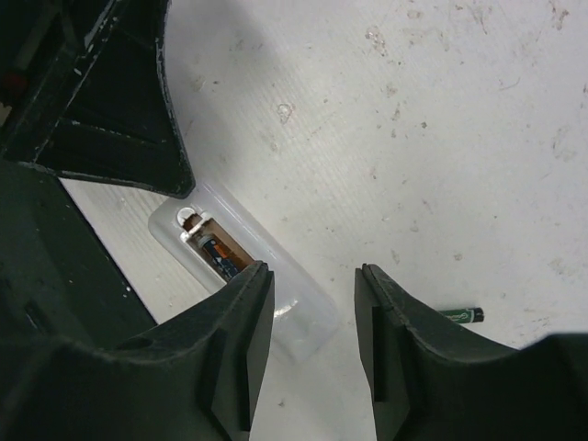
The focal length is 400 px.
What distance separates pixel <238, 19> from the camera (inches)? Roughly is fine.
It's roughly 10 in from the lens.
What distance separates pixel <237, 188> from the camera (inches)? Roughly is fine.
It's roughly 10 in from the lens.
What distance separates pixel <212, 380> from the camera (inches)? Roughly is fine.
It's roughly 3 in from the lens.
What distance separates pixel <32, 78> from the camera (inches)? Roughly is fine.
It's roughly 6 in from the lens.
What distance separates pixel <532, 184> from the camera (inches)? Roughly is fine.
It's roughly 11 in from the lens.
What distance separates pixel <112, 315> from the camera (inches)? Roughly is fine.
It's roughly 10 in from the lens.
